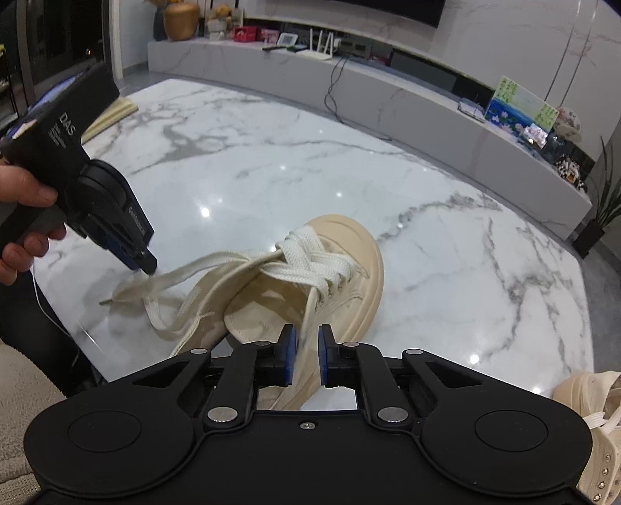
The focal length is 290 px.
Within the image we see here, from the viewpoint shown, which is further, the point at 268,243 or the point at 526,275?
the point at 526,275

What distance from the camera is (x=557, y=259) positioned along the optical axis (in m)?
0.412

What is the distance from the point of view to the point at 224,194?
14.42 inches

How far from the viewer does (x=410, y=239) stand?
365mm

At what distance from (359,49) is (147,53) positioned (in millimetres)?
2025

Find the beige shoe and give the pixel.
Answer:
(311,279)

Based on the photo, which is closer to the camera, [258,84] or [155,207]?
[155,207]

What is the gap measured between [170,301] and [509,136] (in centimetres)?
168.4

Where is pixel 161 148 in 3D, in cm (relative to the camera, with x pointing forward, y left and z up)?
(42.3, 25.0, 19.2)

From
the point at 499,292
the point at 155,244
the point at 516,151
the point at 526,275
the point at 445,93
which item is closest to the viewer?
the point at 155,244

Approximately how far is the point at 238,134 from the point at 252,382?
485 mm

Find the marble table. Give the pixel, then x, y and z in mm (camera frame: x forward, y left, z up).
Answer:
(427,187), at (457, -204, 127)

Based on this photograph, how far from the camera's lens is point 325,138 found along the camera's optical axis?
1.651ft

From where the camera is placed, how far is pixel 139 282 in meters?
0.243

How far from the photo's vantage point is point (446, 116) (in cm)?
123.3

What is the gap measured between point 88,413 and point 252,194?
352 millimetres

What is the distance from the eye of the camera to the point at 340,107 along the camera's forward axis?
1.507 meters

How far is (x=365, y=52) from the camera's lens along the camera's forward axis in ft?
4.628

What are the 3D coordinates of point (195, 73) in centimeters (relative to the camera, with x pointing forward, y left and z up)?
(177.5, 86.5, 144.6)
